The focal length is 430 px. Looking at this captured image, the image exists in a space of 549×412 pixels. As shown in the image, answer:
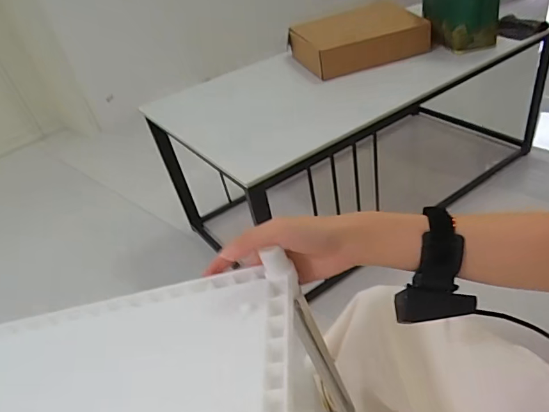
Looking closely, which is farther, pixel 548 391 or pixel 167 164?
pixel 167 164

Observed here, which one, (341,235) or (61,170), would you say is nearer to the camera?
(341,235)

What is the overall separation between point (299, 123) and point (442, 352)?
0.860 m

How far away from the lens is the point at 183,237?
166.6cm

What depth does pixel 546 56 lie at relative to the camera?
1.396 metres

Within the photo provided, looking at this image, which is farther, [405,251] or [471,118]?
[471,118]

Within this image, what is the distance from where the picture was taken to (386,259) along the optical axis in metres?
0.375

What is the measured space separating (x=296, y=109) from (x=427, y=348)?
871 millimetres

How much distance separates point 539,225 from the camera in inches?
13.37

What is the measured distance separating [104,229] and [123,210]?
0.103 m

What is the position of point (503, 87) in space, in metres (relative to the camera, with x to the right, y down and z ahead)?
(1.016, -0.526, 1.847)

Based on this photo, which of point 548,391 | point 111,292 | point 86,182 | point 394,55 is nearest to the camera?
point 548,391

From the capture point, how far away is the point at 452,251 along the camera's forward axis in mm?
350

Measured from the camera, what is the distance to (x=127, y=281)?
5.193 ft

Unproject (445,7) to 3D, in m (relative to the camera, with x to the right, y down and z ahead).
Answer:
(0.505, -0.583, 1.273)

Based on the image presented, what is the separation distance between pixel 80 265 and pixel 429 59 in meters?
1.313

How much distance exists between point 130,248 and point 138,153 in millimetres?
337

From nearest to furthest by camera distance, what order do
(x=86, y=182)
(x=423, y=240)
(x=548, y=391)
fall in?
(x=423, y=240) < (x=548, y=391) < (x=86, y=182)

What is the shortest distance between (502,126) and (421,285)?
192.8 cm

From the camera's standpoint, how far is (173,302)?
1.300 ft

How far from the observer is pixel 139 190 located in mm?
1650

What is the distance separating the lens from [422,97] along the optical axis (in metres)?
1.107

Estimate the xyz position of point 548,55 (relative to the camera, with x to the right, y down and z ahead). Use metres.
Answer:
(0.917, -0.506, 1.388)
